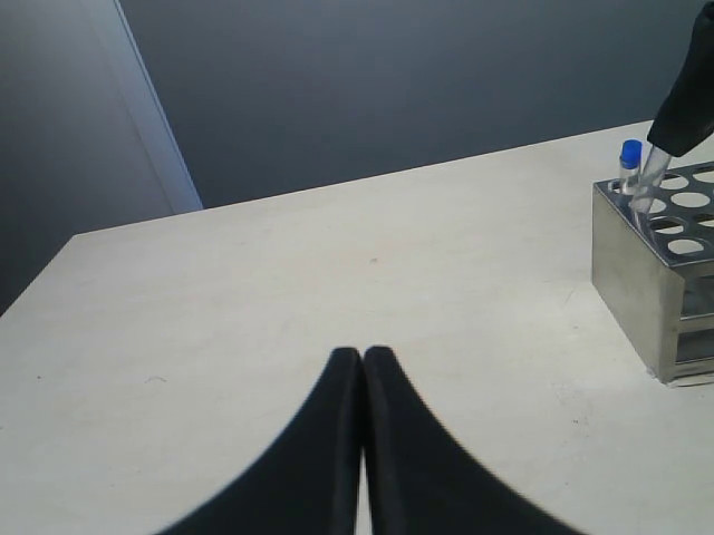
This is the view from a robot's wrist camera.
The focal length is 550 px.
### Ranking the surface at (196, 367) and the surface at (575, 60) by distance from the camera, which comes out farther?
The surface at (575, 60).

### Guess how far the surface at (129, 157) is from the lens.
About 102.6 centimetres.

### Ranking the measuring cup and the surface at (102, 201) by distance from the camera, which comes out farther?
The camera can't see the measuring cup from here.

